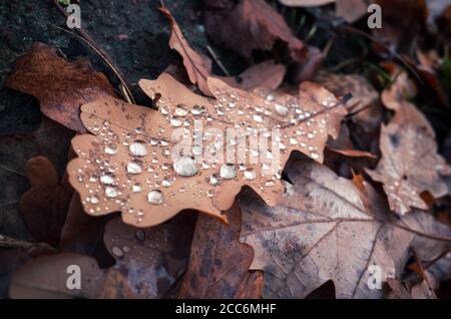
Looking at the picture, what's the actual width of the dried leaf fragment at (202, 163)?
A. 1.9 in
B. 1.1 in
A
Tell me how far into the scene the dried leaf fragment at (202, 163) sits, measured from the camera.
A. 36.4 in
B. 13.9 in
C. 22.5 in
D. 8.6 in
D
